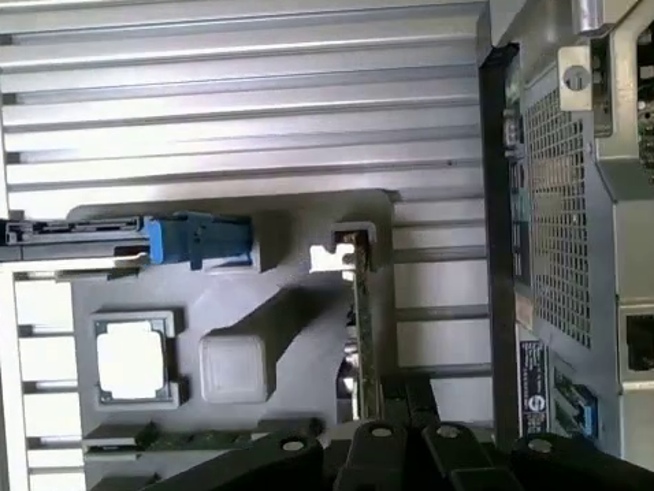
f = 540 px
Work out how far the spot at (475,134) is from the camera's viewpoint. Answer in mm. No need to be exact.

Roughly 344 mm

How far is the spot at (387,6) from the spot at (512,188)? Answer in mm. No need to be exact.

Roughly 144 mm

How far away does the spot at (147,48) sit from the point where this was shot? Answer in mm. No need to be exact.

Roughly 369 mm

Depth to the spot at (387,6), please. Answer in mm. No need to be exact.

Roughly 347 mm

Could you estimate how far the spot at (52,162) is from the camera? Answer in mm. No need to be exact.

Roughly 380 mm

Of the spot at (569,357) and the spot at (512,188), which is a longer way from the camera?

The spot at (512,188)

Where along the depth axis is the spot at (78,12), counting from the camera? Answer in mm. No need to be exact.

Roughly 372 mm

